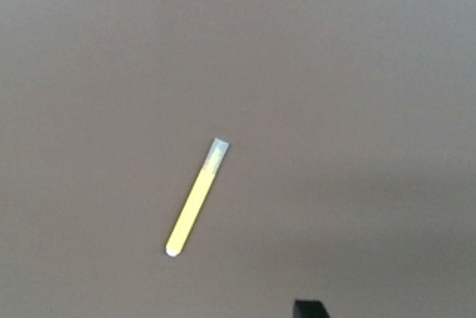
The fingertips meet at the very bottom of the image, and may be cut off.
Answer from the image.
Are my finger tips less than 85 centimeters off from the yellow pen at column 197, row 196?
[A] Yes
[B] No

[A]

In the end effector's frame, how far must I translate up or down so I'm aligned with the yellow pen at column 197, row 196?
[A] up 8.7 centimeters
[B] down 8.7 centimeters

[B]

